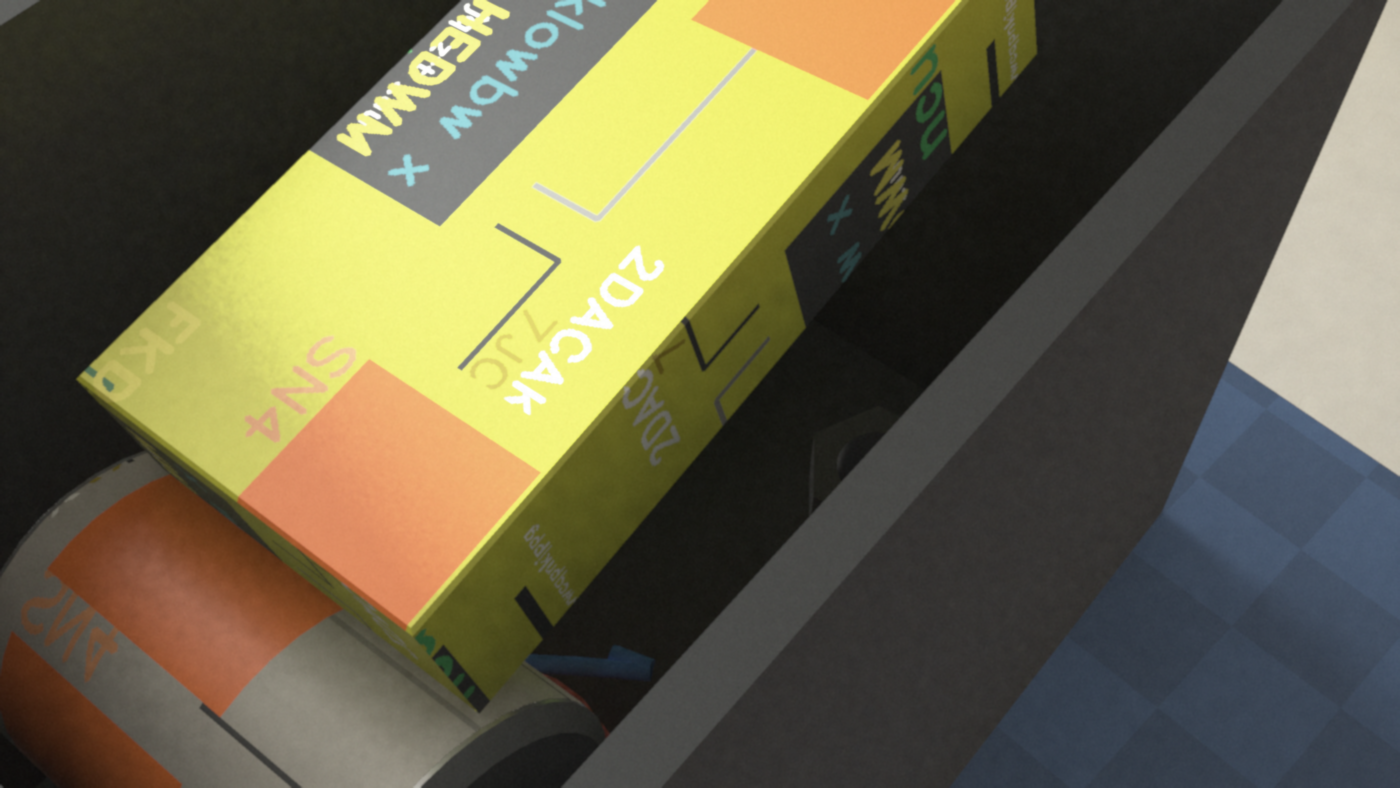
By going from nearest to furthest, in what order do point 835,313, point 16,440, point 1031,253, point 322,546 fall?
point 322,546
point 16,440
point 1031,253
point 835,313

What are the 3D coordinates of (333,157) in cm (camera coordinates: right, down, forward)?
(-7.0, -4.5, 32.0)

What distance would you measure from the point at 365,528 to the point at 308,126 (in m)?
0.15

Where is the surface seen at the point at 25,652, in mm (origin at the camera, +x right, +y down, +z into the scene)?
(-127, 49, 316)

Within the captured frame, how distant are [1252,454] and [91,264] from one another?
1.137 ft

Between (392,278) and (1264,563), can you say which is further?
(1264,563)

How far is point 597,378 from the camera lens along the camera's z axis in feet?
0.92

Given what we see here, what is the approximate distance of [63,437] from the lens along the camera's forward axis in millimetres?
384

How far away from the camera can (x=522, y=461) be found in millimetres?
274

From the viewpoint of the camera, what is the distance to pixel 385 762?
0.924ft

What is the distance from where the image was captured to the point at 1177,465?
0.48 m

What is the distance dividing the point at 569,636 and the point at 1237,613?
0.20 meters

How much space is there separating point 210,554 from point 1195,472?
0.32m

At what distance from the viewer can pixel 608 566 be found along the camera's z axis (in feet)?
1.61

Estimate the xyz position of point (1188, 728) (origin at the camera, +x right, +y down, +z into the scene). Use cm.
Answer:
(13.6, 9.3, 46.7)

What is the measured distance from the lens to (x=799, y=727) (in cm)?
27.0

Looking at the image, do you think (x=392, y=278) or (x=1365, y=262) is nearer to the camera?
(x=392, y=278)

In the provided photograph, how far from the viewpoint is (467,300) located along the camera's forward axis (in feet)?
0.97

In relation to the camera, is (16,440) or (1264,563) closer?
(16,440)

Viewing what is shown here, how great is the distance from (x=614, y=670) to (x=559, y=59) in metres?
0.18

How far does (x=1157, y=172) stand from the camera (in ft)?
0.95

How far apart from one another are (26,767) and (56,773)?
13.7 cm

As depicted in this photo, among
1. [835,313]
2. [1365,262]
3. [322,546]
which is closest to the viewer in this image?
[322,546]
